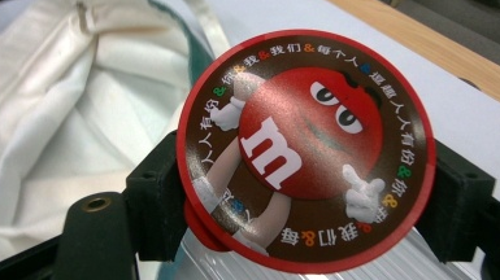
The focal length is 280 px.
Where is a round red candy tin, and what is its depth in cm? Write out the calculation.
Location: (307, 157)
Edge pixels: (178, 151), (434, 151)
Apparent span = 434 − 178 = 256 px
Physical span ≈ 6.6 cm
Depth = focal length × physical span ÷ apparent span = 280 × 6.6 ÷ 256 = 7.2 cm
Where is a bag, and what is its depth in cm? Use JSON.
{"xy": [101, 56], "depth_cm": 32.0}
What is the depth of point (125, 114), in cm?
31.0
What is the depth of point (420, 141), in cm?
7.4
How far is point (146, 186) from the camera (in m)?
0.066
